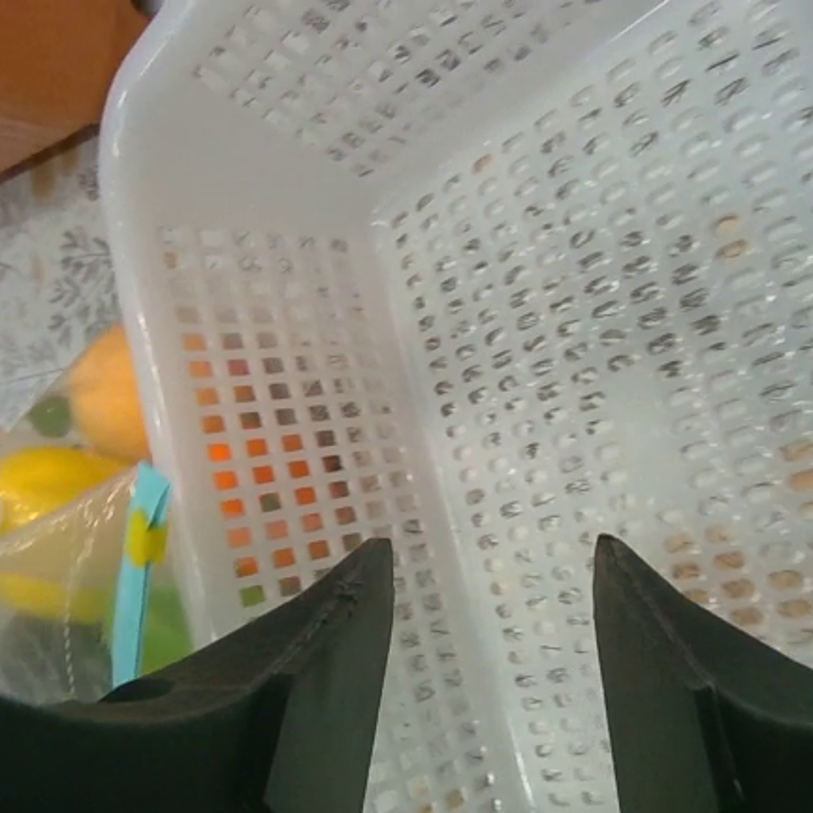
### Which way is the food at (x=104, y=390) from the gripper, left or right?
Left

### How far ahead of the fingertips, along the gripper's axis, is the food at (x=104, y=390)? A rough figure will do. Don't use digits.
Thirteen centimetres

